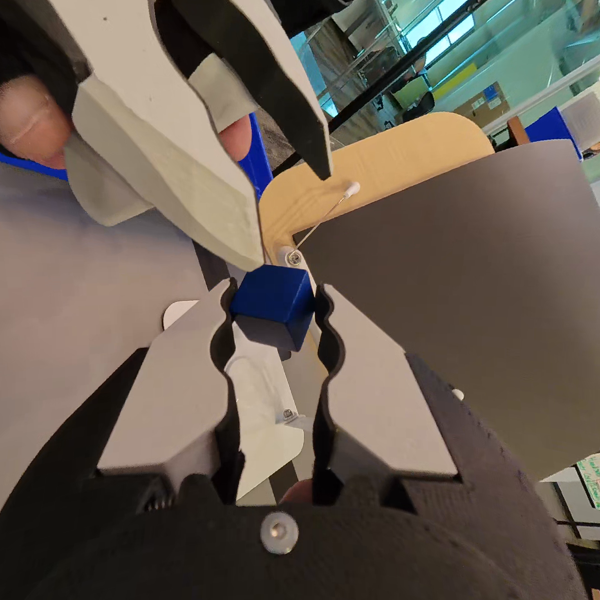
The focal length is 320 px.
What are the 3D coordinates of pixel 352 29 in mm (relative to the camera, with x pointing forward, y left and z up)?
(5029, -746, 4034)

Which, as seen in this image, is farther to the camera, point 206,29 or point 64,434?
point 206,29

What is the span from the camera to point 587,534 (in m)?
3.444

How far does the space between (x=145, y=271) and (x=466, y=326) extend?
0.332m

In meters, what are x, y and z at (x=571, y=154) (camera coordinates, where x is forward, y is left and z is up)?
(0.416, -0.322, 0.172)

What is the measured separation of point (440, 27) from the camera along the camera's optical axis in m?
1.349

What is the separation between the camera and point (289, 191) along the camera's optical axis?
0.279m

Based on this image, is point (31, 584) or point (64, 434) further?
point (64, 434)

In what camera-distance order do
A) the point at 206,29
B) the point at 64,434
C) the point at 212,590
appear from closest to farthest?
the point at 212,590, the point at 64,434, the point at 206,29

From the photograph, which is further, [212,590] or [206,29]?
[206,29]

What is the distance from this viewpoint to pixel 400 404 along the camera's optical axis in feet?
0.253

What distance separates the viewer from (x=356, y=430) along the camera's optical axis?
0.228ft

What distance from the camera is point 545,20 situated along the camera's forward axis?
4400 millimetres

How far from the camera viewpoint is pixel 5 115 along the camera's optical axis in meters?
0.070

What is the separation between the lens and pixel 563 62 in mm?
4168

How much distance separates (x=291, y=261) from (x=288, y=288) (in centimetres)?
13.6

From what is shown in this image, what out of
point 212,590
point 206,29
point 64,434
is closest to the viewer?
point 212,590

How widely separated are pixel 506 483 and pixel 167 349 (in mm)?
86

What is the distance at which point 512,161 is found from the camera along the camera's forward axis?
1.084ft

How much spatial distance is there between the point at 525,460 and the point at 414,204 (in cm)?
24.7

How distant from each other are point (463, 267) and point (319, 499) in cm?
23.5

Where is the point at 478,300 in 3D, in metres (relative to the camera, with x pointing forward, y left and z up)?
(0.299, -0.159, -0.002)

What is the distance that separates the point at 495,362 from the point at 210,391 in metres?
0.295
